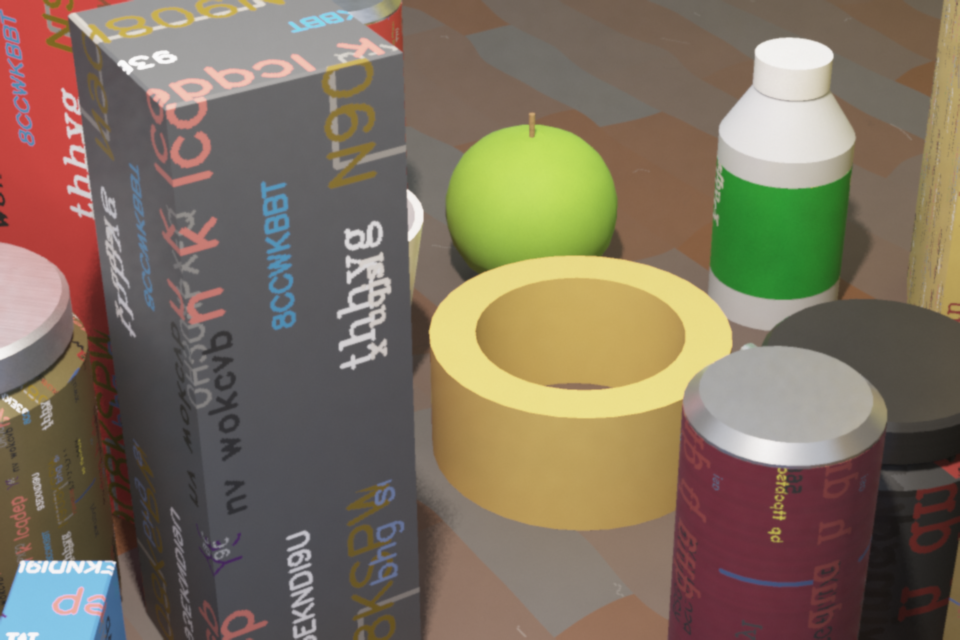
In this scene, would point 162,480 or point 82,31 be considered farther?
point 162,480

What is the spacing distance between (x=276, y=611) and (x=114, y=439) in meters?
0.119

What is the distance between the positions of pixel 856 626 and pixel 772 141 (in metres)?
0.260

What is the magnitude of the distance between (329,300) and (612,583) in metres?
0.176

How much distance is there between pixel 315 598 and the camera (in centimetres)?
55.4

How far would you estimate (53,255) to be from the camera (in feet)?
2.002

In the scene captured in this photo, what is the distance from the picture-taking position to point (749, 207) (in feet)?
2.413

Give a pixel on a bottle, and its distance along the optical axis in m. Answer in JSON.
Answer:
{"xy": [781, 189], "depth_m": 0.726}

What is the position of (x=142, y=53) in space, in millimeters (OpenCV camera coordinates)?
(-87, -69, 479)

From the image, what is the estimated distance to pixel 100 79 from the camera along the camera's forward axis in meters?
0.492

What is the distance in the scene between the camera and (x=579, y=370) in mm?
726

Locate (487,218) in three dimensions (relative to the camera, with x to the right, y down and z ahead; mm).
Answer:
(3, -41, 751)

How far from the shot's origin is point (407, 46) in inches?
39.61

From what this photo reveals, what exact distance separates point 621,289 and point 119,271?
23.3 centimetres

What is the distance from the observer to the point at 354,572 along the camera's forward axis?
55.8 cm

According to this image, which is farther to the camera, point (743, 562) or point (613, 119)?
point (613, 119)

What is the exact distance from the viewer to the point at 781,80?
0.715 m
